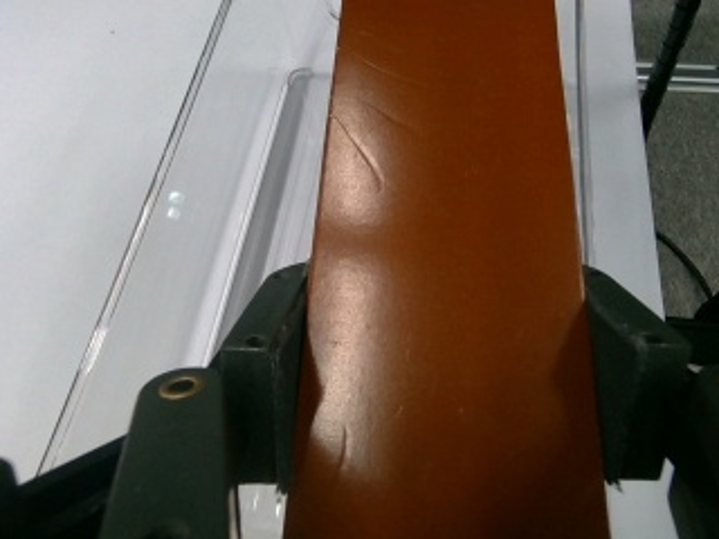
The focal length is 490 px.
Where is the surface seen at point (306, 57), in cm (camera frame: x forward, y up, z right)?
(30.4, 13.2, -3.3)

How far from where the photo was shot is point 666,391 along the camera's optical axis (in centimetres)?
6.6

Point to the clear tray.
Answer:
(241, 180)

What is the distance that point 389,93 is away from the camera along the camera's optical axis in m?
0.092

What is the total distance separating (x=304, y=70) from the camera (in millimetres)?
298

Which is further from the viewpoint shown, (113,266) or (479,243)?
(113,266)

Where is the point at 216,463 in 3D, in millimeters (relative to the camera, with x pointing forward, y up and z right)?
(53, -21, -15)

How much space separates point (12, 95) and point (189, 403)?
34.8 cm

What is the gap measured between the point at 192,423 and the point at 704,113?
1.263 metres

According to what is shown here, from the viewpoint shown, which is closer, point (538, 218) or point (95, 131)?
point (538, 218)

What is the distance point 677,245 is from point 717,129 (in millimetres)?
310

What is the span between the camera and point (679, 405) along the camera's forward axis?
66 millimetres

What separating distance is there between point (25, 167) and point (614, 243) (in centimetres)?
32.6

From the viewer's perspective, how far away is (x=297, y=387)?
0.241 ft

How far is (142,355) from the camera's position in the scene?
23.3 cm

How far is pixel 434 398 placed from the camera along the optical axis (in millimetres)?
71

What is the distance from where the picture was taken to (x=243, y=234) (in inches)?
10.03

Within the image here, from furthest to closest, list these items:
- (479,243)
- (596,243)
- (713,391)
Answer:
(596,243)
(479,243)
(713,391)

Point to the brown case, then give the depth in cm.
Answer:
(446,225), 8.1 cm
